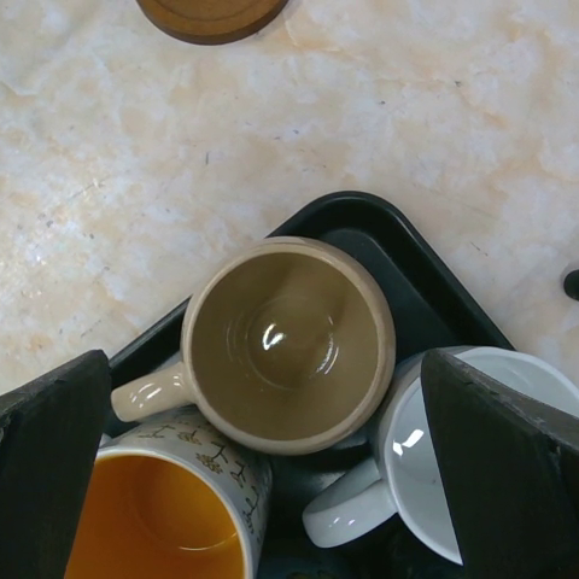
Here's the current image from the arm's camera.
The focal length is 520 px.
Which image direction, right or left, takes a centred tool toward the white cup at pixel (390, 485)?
right
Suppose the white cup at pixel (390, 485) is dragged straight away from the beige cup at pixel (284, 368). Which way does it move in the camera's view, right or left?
right
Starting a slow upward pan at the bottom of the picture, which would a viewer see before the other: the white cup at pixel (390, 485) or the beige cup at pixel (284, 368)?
the white cup
